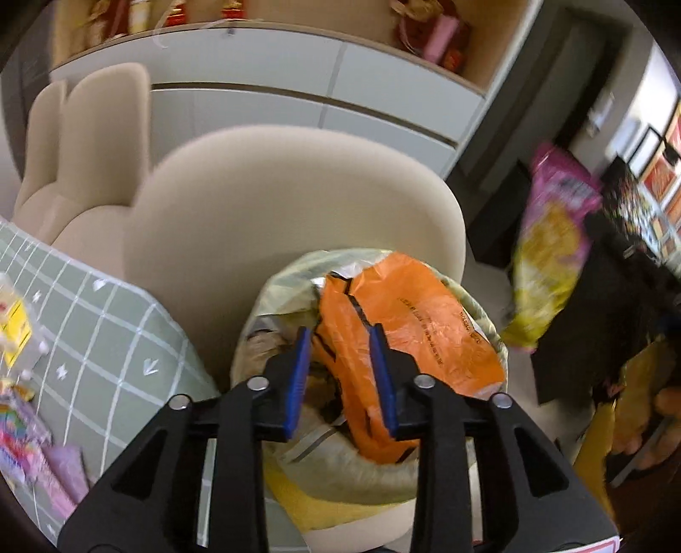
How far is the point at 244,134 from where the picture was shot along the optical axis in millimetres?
185

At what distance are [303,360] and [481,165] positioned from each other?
8.811 ft

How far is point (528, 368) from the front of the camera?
1223mm

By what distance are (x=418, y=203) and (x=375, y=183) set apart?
5.0 cm

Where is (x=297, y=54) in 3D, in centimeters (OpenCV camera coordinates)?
(-10.4, -55.9, 49.6)

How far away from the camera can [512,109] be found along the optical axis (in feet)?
5.199

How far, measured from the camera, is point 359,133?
68.5 centimetres

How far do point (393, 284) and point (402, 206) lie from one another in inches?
3.16

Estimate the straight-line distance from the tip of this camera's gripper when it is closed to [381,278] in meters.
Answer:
0.108

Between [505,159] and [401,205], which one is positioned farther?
[505,159]

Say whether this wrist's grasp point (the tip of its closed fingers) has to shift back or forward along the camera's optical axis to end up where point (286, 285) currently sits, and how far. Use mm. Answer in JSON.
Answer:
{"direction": "forward", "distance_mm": 74}

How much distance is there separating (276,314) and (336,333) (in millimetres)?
45

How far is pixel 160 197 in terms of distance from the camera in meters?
0.169

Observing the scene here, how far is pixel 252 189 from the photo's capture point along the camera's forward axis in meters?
0.199

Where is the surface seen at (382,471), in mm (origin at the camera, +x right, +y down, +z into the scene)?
(24, 107, 108)

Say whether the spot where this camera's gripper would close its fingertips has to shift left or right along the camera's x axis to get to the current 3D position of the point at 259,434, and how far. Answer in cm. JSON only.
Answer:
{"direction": "left", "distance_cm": 2.2}

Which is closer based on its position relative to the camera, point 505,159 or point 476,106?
point 476,106

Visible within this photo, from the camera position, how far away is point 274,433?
0.063 m

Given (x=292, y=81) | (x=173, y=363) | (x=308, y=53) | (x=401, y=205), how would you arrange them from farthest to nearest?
(x=292, y=81) > (x=308, y=53) > (x=401, y=205) > (x=173, y=363)

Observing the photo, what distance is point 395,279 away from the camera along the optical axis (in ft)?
0.739

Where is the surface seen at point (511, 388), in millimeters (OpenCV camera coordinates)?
(960, 652, 1111)

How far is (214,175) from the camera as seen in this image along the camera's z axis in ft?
0.595

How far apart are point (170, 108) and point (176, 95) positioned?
0.052m

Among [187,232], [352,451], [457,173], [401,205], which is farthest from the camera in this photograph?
[457,173]

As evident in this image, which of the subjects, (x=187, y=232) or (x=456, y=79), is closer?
(x=187, y=232)

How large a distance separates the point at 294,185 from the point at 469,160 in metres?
2.559

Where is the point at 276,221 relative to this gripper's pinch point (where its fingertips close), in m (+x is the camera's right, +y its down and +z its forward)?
(-0.053, -0.078, 0.091)
